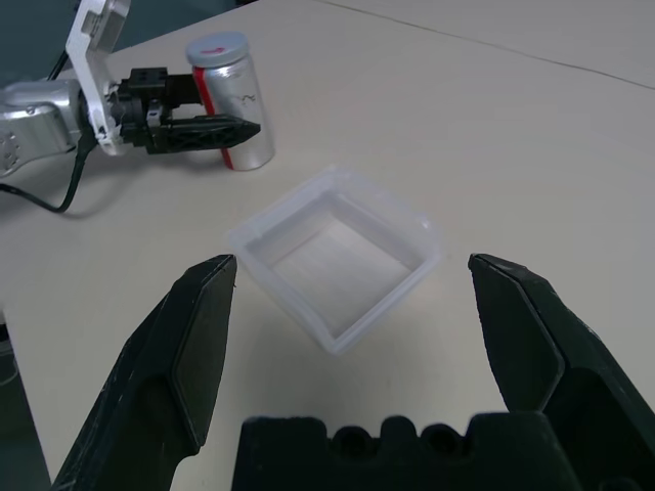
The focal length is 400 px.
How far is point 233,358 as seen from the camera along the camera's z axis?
0.869 ft

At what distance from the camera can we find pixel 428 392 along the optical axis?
23.2cm

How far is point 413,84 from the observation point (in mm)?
479

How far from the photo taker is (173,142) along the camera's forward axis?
34.8 cm

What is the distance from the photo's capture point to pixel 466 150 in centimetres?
37.8

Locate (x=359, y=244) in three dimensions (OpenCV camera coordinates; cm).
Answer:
(3.1, 0.1, 31.6)

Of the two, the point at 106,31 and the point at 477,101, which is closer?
the point at 106,31

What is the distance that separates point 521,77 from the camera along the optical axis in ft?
1.498

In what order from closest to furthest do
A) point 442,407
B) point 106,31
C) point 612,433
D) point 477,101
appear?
point 612,433
point 442,407
point 106,31
point 477,101

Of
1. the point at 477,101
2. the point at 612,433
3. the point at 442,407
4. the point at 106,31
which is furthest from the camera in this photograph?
the point at 477,101

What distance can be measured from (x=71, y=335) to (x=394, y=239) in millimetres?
248

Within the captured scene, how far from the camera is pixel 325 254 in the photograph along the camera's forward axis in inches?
12.35

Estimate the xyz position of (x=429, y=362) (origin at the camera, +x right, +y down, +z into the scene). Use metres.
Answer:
(0.066, 0.072, 0.244)

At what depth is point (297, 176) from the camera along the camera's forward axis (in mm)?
388

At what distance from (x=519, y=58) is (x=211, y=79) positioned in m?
0.377

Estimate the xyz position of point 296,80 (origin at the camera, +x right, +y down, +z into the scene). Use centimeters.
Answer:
(-3.2, -21.6, 53.3)

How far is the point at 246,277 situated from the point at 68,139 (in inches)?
7.74

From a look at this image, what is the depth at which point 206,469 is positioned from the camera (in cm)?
22.0

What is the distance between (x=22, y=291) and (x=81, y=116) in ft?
0.501

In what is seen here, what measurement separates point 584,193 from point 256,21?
2.089 feet

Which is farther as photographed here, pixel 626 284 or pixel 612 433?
pixel 626 284

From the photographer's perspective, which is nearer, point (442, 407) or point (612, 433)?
point (612, 433)

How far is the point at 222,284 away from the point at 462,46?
0.549 m
